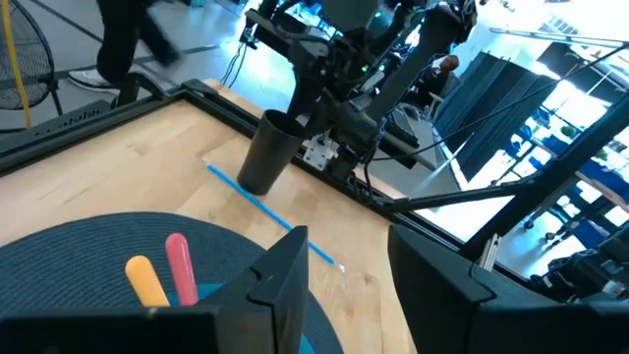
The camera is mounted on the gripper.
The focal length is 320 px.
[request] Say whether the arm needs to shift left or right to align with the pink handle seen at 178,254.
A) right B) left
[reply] B
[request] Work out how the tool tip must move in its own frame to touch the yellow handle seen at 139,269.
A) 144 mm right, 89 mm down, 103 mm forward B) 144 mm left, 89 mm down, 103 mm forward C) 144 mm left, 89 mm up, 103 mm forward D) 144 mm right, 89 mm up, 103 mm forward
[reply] B
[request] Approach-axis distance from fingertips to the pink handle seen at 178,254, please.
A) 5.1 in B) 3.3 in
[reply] A
